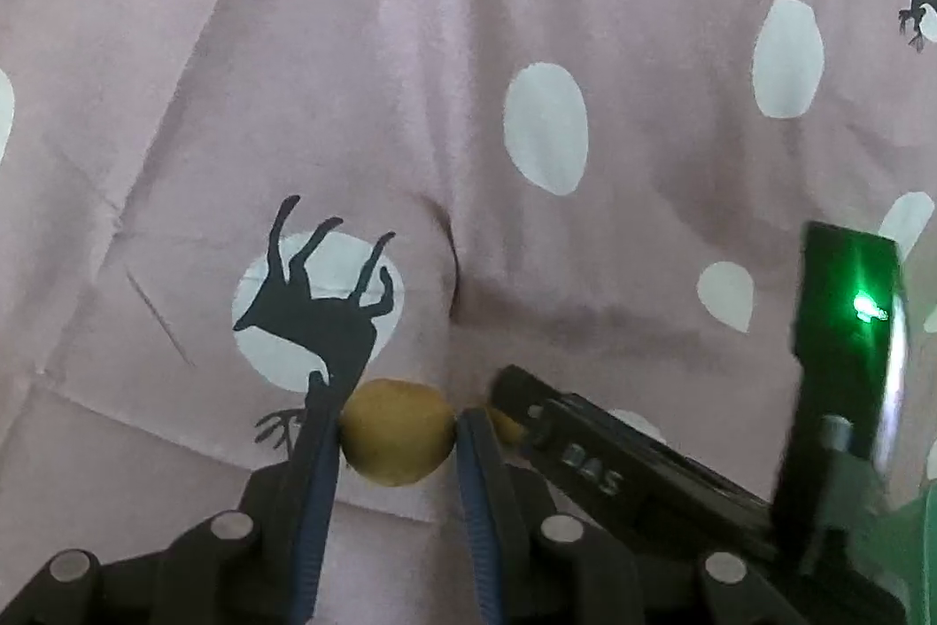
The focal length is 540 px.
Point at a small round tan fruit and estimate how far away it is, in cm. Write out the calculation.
Location: (394, 426)
Edge pixels: (397, 380), (397, 486)
Span in pixels = 486 - 380 = 106 px
True span: about 2.5 cm
Depth = focal length * true span / span in pixels = 540 * 2.5 / 106 = 12.7 cm
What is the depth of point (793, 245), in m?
0.315
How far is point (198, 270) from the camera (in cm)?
21.1
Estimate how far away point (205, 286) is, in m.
0.210
